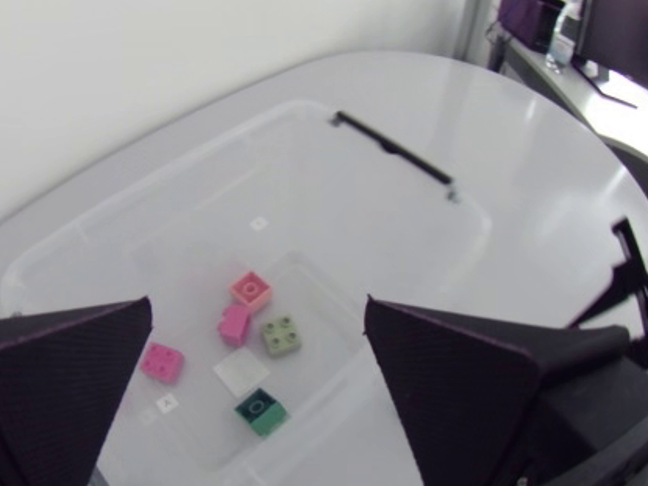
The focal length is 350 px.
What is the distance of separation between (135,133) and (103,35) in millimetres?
181

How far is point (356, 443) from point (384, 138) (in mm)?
262

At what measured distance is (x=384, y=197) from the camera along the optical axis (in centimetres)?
28.2

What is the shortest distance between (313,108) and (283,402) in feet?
0.856

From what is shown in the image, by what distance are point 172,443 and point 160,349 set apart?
0.300ft

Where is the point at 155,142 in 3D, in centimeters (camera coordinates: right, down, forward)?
(-26.1, -15.6, 49.2)

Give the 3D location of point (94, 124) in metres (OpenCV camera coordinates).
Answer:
(-0.336, -0.176, 0.424)

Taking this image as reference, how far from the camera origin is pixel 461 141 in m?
0.572

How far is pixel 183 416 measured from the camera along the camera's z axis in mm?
281

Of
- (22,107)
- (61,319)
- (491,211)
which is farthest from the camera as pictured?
(491,211)

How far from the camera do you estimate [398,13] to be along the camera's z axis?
86.0cm

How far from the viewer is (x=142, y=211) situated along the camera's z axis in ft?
0.720

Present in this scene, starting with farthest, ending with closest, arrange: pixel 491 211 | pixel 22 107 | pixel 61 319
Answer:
pixel 491 211 → pixel 22 107 → pixel 61 319

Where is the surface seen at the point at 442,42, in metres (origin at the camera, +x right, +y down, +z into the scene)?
(0.514, -0.777, 1.209)

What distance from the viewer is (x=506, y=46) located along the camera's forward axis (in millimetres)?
1090

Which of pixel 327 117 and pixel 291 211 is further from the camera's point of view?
pixel 291 211

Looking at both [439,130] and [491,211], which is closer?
[491,211]

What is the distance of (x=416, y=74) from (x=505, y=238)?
0.447m

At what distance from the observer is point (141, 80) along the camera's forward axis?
44.2 cm

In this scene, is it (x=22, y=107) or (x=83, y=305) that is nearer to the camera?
(x=83, y=305)

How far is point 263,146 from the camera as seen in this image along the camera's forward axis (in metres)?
0.277

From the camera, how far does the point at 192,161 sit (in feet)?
0.758

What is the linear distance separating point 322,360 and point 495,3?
149.0cm
